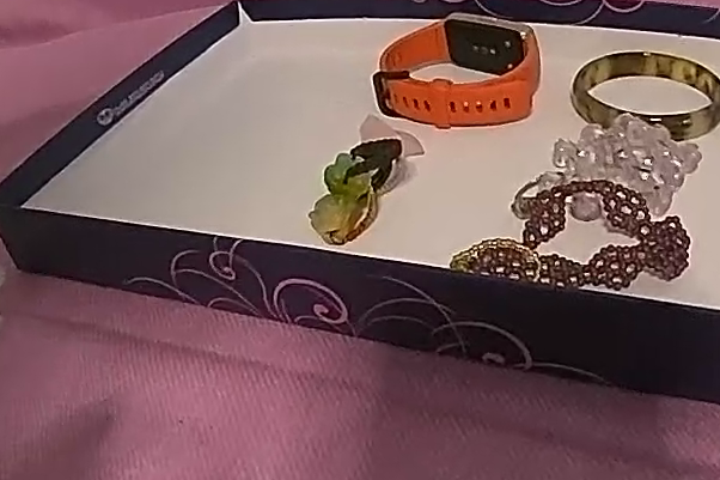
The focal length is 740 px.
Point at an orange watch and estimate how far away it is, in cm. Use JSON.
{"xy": [502, 50], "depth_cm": 29.1}
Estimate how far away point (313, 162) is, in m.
0.269
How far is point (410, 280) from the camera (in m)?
0.177
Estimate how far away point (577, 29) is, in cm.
29.6
